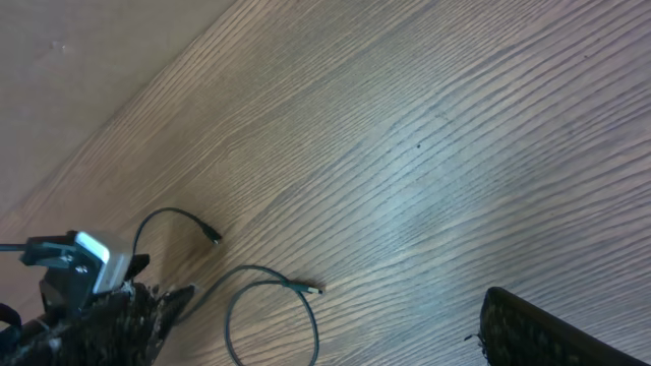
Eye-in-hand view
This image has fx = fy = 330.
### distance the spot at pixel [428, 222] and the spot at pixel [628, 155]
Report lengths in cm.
17.0

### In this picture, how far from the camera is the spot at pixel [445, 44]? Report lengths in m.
0.330

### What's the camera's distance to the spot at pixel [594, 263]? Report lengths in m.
0.277

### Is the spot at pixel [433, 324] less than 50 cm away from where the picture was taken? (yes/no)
yes

